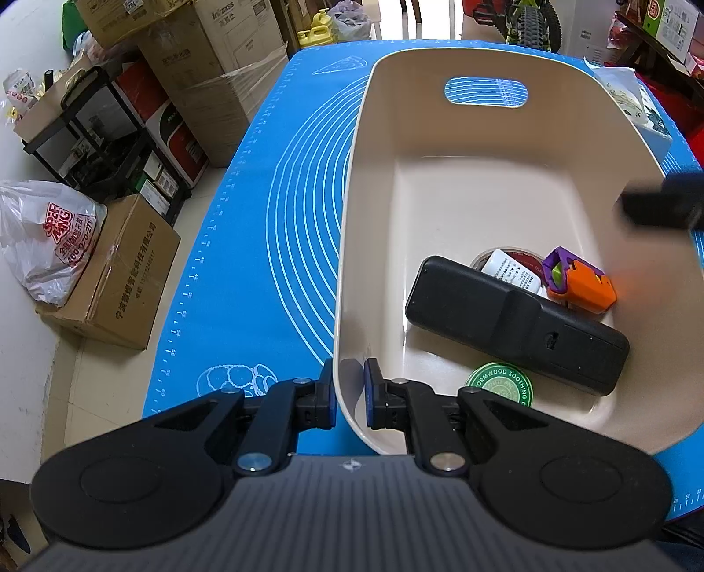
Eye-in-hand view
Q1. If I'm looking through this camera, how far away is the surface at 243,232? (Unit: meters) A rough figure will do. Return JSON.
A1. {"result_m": 0.31}

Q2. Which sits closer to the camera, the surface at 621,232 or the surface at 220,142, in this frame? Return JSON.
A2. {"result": "surface at 621,232"}

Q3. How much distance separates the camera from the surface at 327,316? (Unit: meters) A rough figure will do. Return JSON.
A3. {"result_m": 0.25}

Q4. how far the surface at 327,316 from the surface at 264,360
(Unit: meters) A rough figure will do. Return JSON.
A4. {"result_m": 0.06}

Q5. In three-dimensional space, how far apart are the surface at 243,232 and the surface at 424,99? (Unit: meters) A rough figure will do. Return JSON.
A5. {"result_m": 0.21}

